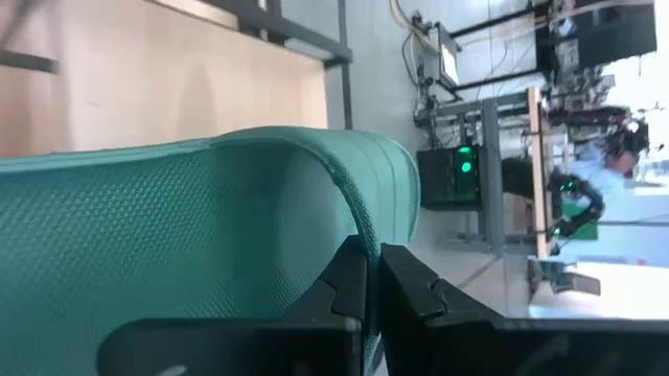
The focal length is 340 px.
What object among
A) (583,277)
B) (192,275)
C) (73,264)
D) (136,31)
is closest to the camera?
(73,264)

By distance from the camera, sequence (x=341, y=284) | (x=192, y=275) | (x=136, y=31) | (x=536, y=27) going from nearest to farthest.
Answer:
1. (x=341, y=284)
2. (x=192, y=275)
3. (x=136, y=31)
4. (x=536, y=27)

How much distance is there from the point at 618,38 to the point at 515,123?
833 mm

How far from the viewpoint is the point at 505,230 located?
2.751 metres

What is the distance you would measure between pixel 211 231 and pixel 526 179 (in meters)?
2.888

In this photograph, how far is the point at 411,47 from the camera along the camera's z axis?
2823mm

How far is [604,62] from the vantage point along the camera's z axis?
244.3 centimetres

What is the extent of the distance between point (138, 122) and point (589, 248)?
503.4 cm

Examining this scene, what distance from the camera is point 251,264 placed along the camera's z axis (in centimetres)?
12.7

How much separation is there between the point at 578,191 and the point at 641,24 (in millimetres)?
1209

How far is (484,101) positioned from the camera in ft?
8.939

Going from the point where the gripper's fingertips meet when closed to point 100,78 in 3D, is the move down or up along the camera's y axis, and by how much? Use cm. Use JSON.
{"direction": "up", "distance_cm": 7.5}

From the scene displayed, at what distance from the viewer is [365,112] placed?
223.3 centimetres

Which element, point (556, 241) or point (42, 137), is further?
point (556, 241)

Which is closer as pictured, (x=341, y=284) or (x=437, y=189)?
(x=341, y=284)

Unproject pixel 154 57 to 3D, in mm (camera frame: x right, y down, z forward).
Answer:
(-103, -75, 191)

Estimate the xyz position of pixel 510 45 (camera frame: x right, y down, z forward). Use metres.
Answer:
(1.513, -1.251, 2.911)

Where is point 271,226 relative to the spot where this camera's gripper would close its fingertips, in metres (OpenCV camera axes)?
(-0.035, -0.005, 0.020)

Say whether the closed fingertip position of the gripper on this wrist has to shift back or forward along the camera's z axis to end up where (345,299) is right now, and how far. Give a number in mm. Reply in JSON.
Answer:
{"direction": "back", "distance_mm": 44}

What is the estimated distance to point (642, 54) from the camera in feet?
7.566

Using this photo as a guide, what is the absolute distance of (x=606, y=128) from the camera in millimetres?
2797

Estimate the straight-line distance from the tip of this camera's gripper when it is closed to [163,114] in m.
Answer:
0.152

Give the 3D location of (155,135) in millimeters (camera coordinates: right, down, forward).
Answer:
(-102, -31, 190)

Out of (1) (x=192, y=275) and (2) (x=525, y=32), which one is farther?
(2) (x=525, y=32)

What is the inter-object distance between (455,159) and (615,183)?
1540mm

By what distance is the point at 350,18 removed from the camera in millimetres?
2163
